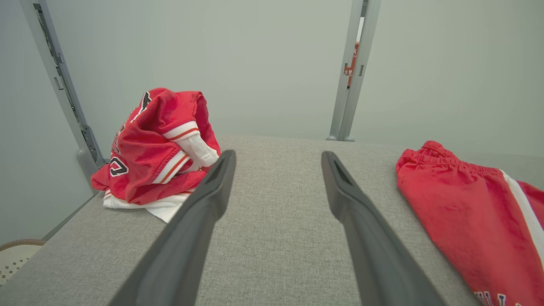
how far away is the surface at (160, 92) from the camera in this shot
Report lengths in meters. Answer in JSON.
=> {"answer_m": 0.266}
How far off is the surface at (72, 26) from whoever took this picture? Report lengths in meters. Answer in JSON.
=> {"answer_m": 0.650}
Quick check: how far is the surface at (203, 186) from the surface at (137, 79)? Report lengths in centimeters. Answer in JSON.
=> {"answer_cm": 82.8}
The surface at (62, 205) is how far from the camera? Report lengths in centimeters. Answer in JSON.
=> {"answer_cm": 57.6}
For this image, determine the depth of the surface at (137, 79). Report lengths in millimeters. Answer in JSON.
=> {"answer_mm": 728}
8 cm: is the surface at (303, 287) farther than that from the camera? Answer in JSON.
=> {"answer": true}
